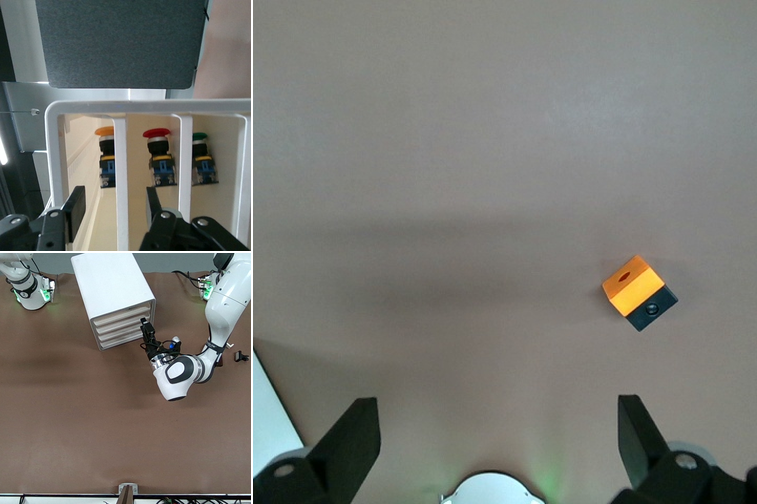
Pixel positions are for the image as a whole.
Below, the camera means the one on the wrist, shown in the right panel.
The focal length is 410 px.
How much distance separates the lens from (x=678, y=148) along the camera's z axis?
22.29 inches

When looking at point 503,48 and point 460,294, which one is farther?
point 460,294

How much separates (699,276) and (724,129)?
0.711ft

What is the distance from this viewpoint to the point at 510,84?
1.857ft

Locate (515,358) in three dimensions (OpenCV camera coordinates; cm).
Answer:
(1.7, 17.4, 66.1)

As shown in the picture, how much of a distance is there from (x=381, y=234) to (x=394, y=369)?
8.92 inches

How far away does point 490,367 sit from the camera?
66.8 centimetres

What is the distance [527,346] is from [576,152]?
12.34 inches

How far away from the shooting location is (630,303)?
54.5 centimetres

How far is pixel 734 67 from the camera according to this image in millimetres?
536

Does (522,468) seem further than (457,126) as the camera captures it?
Yes

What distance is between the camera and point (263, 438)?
641 millimetres

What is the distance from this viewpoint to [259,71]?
1.935 ft

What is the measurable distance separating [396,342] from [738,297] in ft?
1.79

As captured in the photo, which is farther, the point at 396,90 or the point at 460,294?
the point at 460,294

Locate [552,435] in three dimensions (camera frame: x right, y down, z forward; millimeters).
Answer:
(82, 314, 688)

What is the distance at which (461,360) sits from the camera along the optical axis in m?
0.67

